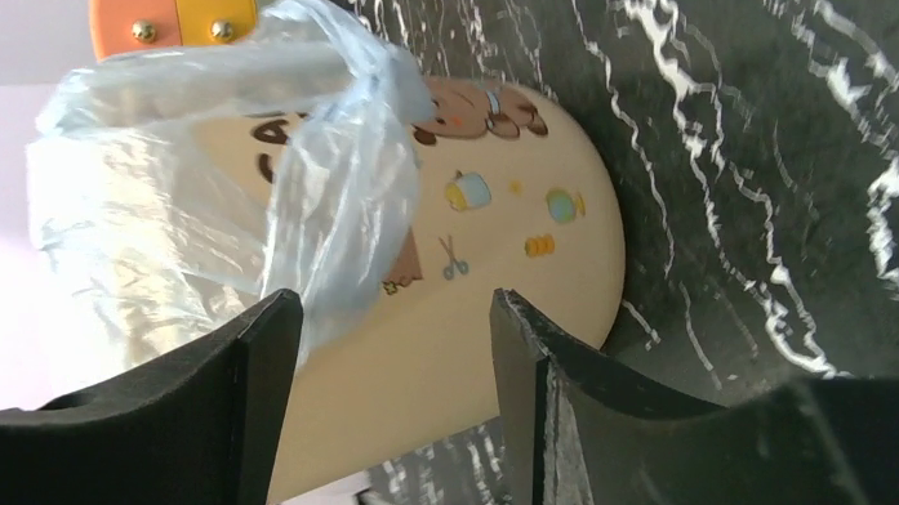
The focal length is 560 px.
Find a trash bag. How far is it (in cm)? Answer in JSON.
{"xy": [168, 250], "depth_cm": 18.6}
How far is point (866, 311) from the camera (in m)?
0.210
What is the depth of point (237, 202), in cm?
19.9
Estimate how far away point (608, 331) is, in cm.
31.5
